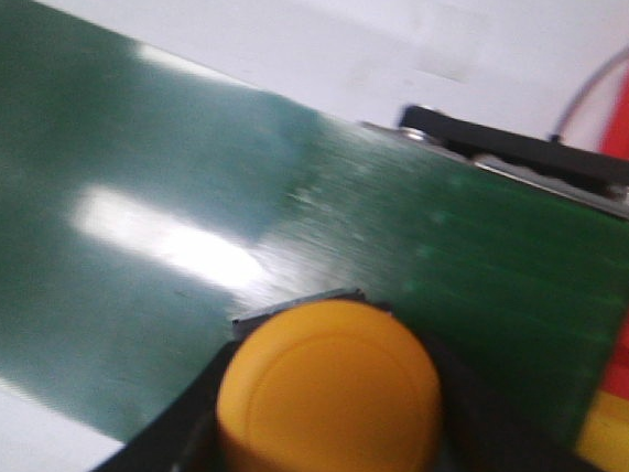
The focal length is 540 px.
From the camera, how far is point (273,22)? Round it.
Depth: 0.31 meters.

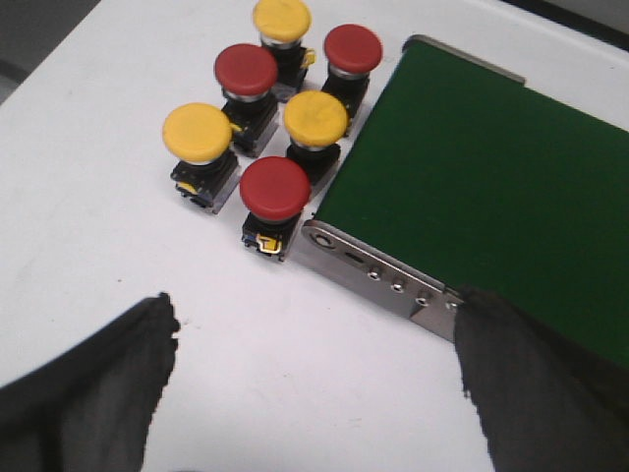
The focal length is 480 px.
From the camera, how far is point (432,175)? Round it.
Depth: 0.28 meters.

